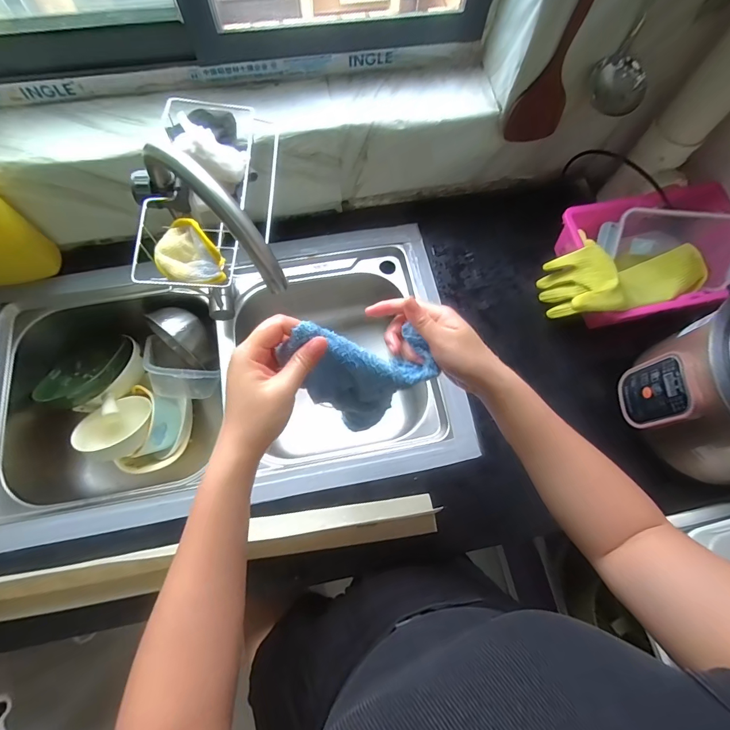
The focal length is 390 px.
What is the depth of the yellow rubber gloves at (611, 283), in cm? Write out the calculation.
Edge pixels: (535, 283), (706, 264)
True size ≈ 28.2 cm
Apparent size = √((706 - 535)² + (283 - 264)²) = 172 px
Depth = focal length · true size / apparent size = 390 · 28.2 / 172 = 63.9 cm
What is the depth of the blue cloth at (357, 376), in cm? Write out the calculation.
Edge pixels: (279, 363), (437, 364)
True size ≈ 16.5 cm
Apparent size = √((437 - 279)² + (364 - 363)²) = 158 px
Depth = focal length · true size / apparent size = 390 · 16.5 / 158 = 40.7 cm
